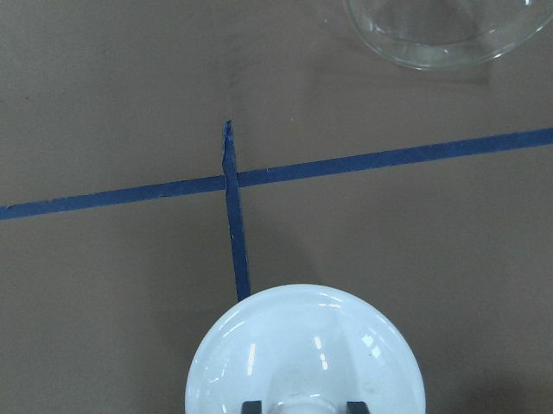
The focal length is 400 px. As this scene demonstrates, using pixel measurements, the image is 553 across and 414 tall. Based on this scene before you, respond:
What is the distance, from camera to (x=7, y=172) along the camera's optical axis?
0.935 feet

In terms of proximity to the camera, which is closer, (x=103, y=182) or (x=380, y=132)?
(x=380, y=132)

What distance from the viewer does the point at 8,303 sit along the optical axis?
283 mm

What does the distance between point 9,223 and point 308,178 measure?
21.2 centimetres

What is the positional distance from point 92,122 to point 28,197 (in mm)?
71

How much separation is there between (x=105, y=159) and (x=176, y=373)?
0.499ft

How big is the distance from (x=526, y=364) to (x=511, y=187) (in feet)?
0.343

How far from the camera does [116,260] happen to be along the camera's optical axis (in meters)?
0.272

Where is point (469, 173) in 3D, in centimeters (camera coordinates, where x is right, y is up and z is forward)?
(11.6, 2.1, 24.2)

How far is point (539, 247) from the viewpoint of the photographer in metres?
0.236

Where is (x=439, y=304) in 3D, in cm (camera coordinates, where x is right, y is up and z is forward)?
(9.8, -5.8, 24.3)

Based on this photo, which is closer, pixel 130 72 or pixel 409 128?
pixel 409 128

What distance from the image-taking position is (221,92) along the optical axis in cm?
26.4

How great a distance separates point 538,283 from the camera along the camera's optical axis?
23.5 centimetres

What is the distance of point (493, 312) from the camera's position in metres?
0.238

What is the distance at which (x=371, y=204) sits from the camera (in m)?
0.250

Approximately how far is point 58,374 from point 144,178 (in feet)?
0.488

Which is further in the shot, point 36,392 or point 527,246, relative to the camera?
point 36,392

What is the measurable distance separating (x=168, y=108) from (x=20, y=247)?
14.5 centimetres

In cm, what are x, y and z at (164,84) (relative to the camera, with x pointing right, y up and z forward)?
(-7.5, 8.4, 27.0)

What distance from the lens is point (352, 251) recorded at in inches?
9.87
